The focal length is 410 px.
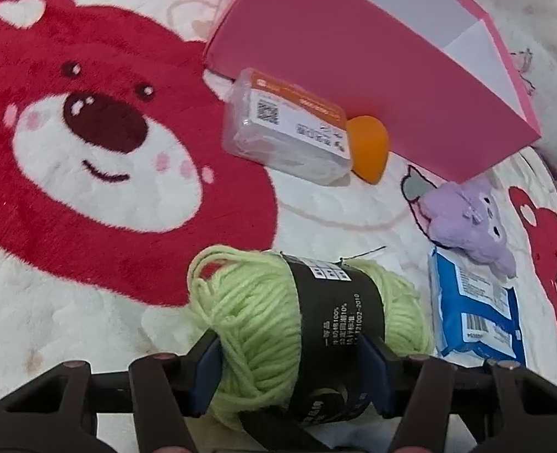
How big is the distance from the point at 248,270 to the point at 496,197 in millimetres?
392

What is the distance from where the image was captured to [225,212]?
236 mm

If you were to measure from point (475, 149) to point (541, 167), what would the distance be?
306mm

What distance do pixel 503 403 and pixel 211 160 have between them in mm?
213

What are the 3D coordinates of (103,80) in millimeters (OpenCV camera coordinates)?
(-107, -90, 225)

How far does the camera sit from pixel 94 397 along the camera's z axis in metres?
0.08

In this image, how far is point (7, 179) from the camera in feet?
0.56

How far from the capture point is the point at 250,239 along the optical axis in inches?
9.35

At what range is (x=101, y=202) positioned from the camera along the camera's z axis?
0.644 feet

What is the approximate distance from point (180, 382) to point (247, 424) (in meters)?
0.06

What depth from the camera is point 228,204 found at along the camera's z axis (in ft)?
0.79

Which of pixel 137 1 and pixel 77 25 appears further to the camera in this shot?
pixel 137 1

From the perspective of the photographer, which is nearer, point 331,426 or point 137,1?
point 331,426

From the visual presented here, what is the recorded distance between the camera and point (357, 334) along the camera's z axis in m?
0.14

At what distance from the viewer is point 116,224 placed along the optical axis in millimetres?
195

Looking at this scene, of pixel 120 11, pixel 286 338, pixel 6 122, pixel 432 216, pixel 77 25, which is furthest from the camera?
pixel 432 216

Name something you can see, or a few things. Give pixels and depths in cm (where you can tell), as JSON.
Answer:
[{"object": "clear plastic case", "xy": [286, 131]}, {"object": "blue packet", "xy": [476, 314], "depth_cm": 27.4}, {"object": "orange egg-shaped sponge", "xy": [370, 148], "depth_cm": 29.9}, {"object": "purple plush toy", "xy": [471, 222], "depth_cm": 31.7}, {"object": "pink box", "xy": [367, 68], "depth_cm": 26.9}, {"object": "green yarn ball", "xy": [262, 321], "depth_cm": 14.1}]

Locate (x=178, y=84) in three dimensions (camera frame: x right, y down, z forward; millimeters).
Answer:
(-67, -95, 257)
